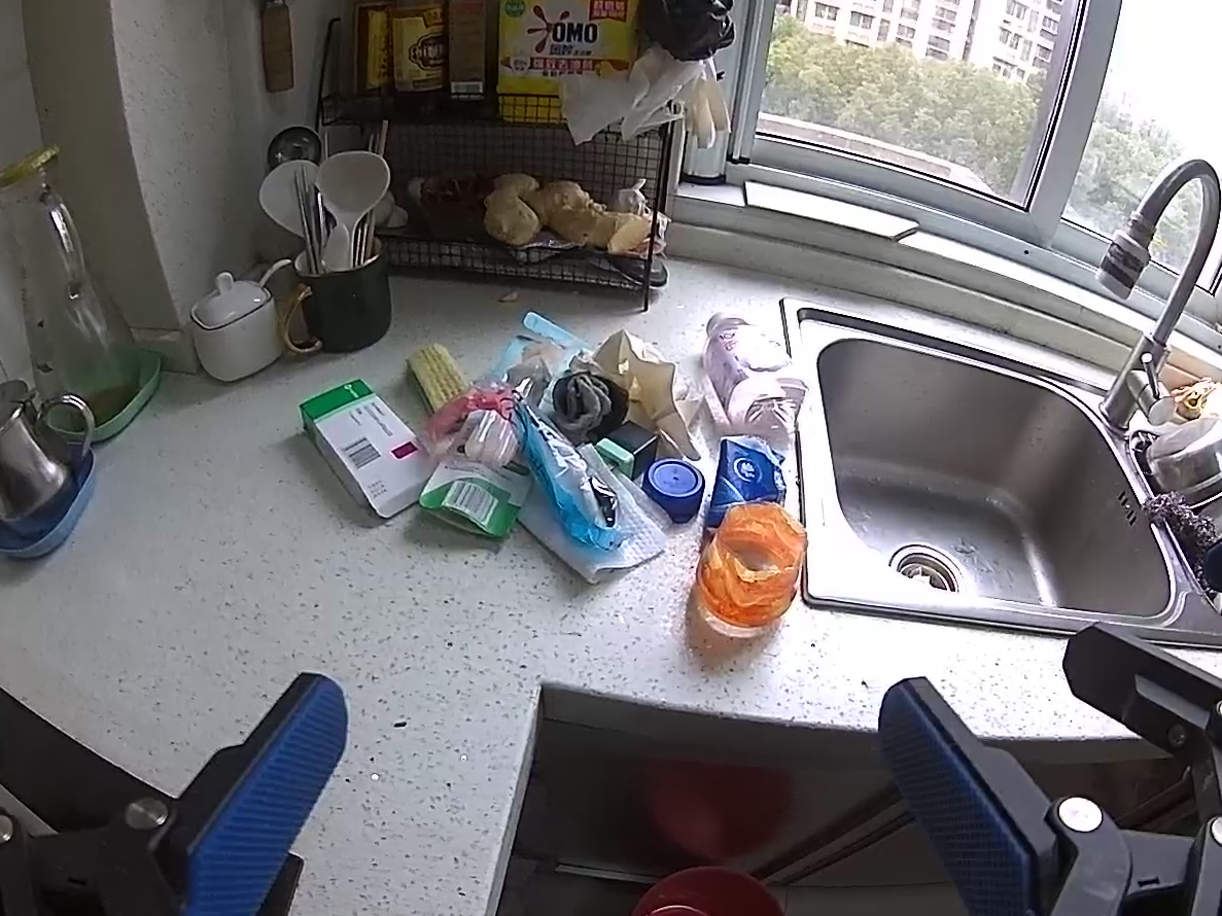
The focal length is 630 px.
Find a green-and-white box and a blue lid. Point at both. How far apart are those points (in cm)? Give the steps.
Green-and-white box: at (368, 447), depth ≈ 42.8 cm
Blue lid: at (673, 488), depth ≈ 42.1 cm
Difference in the image plane ≈ 21.8 cm
Depth difference = 42.8 − 42.1 = 0.7 cm
Straight-line distance = √(difference in the image plane² + depth difference²) = √(21.8² + 0.7²) = 21.8 cm
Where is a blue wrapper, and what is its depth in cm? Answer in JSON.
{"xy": [568, 472], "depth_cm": 39.6}
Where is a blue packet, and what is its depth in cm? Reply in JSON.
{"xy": [743, 472], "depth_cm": 41.8}
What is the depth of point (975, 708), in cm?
32.8
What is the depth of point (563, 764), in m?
0.452
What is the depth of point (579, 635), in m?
0.362
